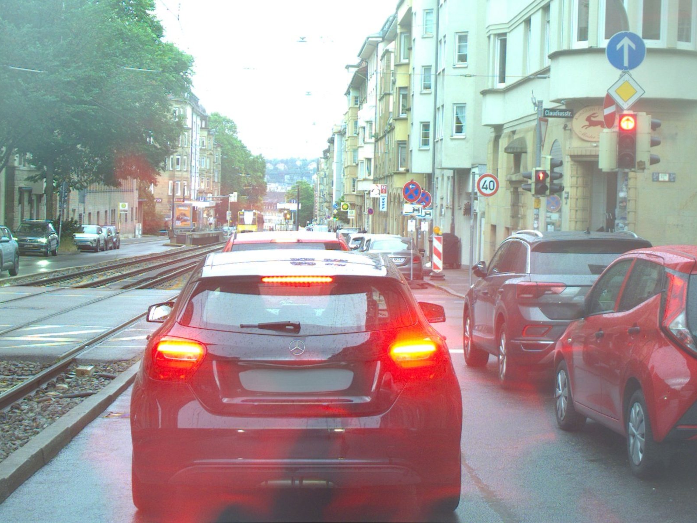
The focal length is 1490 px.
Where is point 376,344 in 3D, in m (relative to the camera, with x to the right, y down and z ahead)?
(0.14, 0.42, 7.61)

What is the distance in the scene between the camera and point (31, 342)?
18.9 m

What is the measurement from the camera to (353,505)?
24.7 feet

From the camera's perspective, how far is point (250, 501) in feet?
25.6

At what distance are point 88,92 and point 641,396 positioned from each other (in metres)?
49.4

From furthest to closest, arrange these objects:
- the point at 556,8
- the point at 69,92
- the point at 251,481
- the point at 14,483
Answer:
the point at 69,92, the point at 556,8, the point at 14,483, the point at 251,481

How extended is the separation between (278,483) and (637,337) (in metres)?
3.22

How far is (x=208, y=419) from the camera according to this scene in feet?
24.9

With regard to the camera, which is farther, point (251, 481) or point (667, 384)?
point (667, 384)

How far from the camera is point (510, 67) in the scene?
48.6m

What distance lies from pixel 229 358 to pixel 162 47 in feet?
224

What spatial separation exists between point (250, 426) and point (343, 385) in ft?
1.72

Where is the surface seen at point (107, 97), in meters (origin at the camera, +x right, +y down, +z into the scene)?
(-9.53, -6.43, 58.87)

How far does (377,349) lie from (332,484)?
2.35 feet

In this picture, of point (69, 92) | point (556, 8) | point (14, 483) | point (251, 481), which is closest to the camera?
point (251, 481)

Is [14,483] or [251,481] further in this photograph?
[14,483]

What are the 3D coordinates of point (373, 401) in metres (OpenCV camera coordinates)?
(0.12, 0.69, 7.41)

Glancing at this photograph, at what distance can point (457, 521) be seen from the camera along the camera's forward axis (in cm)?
787

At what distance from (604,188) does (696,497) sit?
2700cm

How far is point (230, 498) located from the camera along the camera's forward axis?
7536 mm

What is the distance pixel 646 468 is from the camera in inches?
368

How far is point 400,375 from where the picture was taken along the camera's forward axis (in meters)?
7.70

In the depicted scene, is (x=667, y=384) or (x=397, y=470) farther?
(x=667, y=384)
